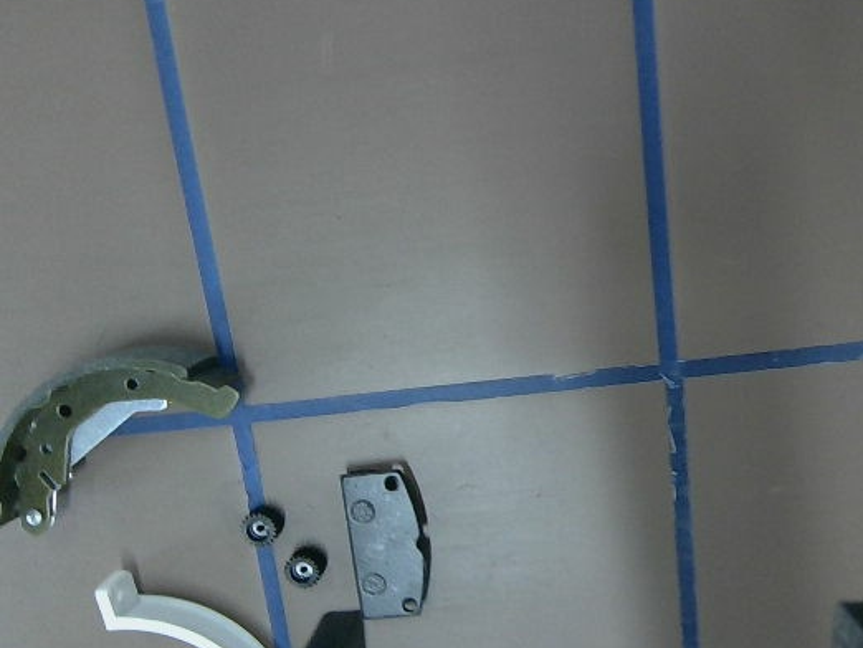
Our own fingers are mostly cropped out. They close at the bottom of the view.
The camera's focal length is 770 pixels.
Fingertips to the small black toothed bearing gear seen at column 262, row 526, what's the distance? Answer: approx 0.323 metres
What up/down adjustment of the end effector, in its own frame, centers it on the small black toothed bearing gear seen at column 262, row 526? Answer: down 0.074 metres
